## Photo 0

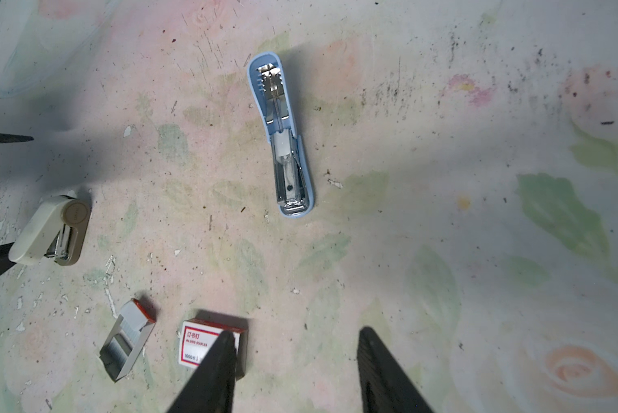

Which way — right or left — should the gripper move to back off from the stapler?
Right.
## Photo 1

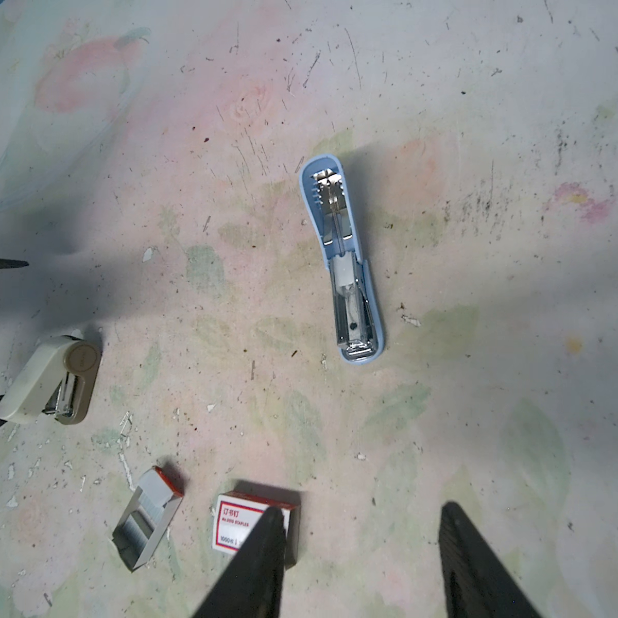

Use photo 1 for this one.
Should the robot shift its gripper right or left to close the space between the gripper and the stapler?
Left.
